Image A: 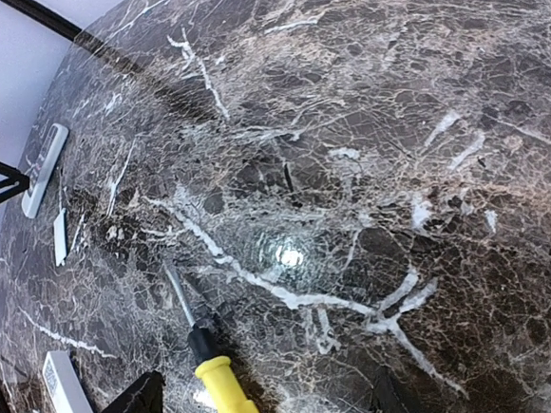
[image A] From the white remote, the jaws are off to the right as seen in the photo.
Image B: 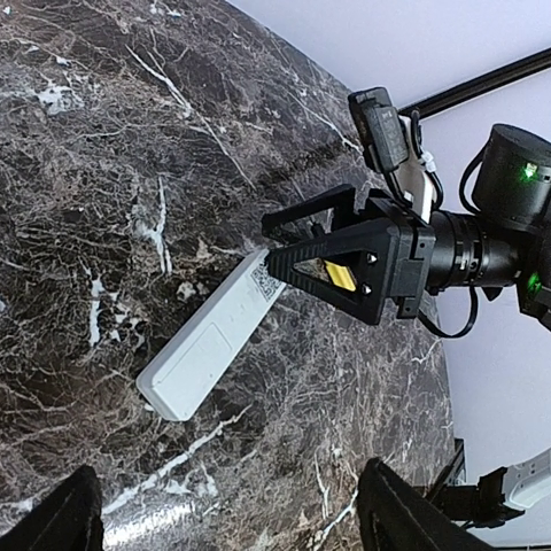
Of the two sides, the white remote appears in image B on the left.
